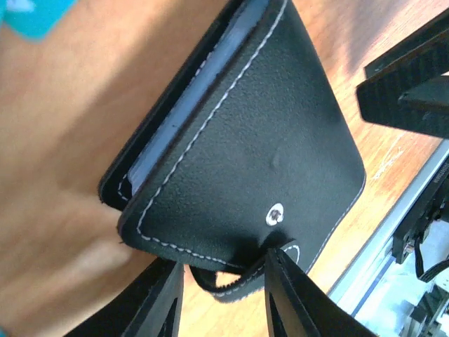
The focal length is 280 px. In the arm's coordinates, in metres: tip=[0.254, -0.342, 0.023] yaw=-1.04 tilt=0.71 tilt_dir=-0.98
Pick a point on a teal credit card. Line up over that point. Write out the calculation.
Teal credit card: at (31, 17)
Spot straight below the gripper: (224, 263)
Gap right in the image ≈ -0.038 m
Gap up in the image ≈ 0.075 m
Image right, in the arm's axes = (cos(yaw), sin(yaw)) = (cos(-1.04), sin(-1.04)) = (0.506, -0.862)
Image up, in the arm's axes = (-sin(yaw), cos(yaw)) = (0.862, 0.506)
Move = gap right × image right + gap up × image up = -0.038 × (0.506, -0.862) + 0.075 × (0.862, 0.506) = (0.045, 0.071) m
Target = tip + move = (0.254, -0.342) + (0.045, 0.071) = (0.299, -0.271) m
Length of the move = √(0.045² + 0.071²) = 0.084 m
Lined up before the move (within 0.02 m)? 0.084 ≥ 0.02, so no
